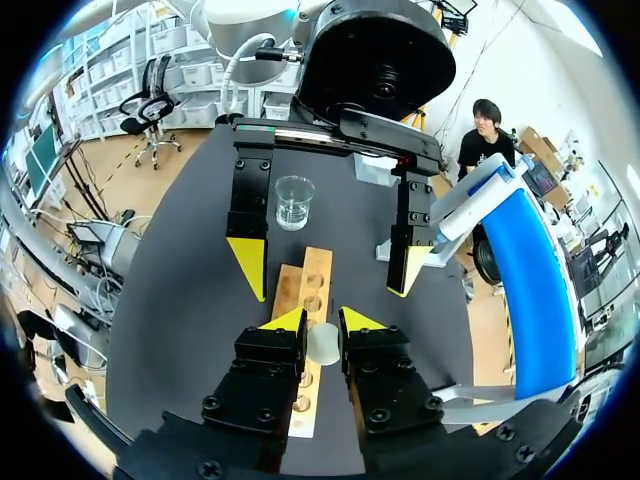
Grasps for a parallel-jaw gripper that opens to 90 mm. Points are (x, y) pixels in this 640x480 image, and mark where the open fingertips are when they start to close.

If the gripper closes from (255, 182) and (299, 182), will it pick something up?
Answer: No

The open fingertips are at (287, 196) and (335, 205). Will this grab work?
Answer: No

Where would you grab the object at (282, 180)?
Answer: [[269, 200], [318, 205]]

